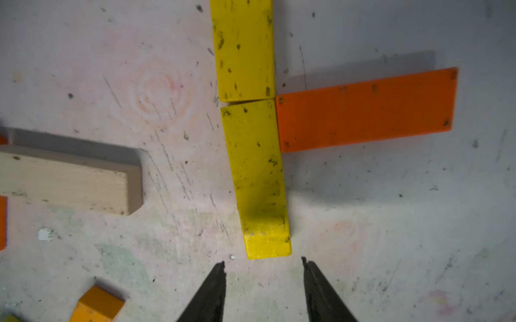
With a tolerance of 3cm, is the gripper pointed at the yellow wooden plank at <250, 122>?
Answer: No
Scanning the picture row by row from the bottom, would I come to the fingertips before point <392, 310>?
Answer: No.
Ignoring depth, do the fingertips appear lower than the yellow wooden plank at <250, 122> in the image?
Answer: Yes.
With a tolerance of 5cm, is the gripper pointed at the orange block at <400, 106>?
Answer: No
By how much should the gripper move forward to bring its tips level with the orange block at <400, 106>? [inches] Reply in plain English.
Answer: For the fingertips to be even with the orange block at <400, 106>, the arm must advance 1.3in.
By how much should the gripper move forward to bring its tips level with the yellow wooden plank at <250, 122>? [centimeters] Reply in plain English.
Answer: Projected onto the approach axis, the distance from the fingertips to the yellow wooden plank at <250, 122> comes to 3.6cm.
